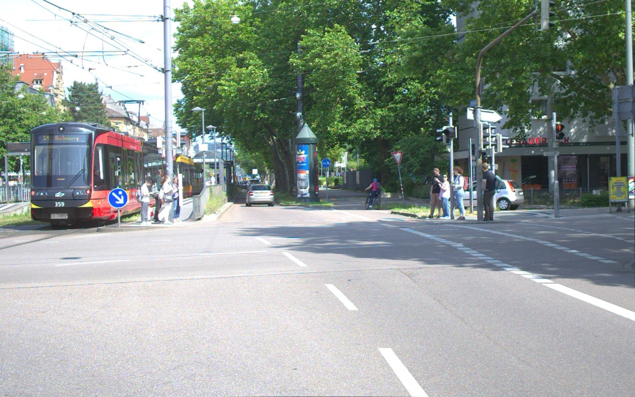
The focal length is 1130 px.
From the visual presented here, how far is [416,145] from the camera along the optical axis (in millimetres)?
69705

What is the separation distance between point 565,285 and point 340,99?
198 feet

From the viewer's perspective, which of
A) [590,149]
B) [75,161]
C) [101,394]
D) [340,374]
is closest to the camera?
[101,394]

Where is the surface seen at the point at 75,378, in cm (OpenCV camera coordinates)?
(-194, 147, 916)

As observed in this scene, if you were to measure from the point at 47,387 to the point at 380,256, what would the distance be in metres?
13.4

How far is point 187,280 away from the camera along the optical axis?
17.5 metres

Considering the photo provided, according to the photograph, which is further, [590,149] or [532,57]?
[590,149]

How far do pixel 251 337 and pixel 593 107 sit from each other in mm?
48829

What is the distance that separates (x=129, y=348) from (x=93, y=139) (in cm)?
2681

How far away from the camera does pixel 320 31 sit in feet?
250

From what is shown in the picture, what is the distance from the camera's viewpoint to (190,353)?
1034 centimetres

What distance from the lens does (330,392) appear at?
334 inches

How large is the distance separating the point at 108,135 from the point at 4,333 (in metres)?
26.2

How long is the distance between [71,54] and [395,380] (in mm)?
31903

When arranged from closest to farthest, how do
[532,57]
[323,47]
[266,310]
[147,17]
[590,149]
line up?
[266,310]
[147,17]
[532,57]
[590,149]
[323,47]

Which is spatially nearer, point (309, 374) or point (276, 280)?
point (309, 374)

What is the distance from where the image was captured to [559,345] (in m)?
10.9

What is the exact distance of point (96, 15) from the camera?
38.6m

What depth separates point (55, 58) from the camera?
1565 inches

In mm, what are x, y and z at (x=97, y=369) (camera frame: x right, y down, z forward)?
(-1847, 1475, 9602)

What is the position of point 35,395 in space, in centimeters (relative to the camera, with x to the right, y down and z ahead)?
(-208, 148, 841)

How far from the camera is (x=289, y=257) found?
2134 centimetres

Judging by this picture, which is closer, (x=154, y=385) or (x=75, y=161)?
(x=154, y=385)
